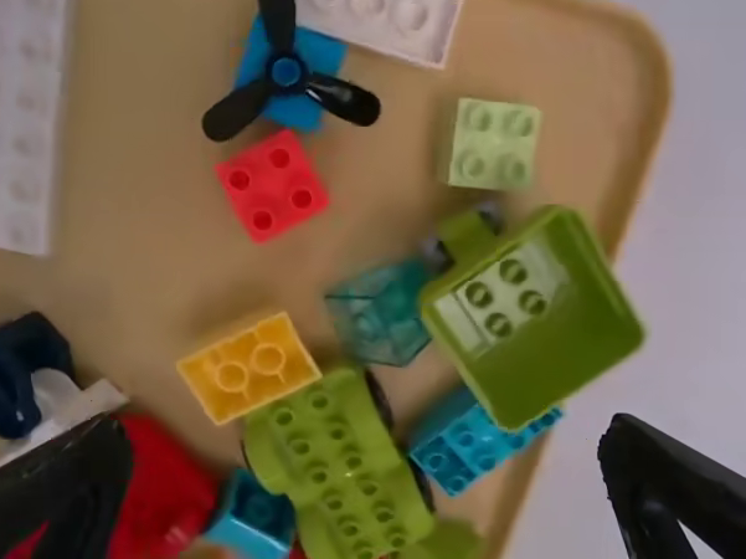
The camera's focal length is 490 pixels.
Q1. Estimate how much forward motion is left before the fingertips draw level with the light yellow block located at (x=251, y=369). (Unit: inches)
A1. about 3.3 inches

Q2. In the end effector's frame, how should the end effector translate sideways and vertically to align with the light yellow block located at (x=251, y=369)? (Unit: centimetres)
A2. left: 4.4 centimetres and down: 4.9 centimetres

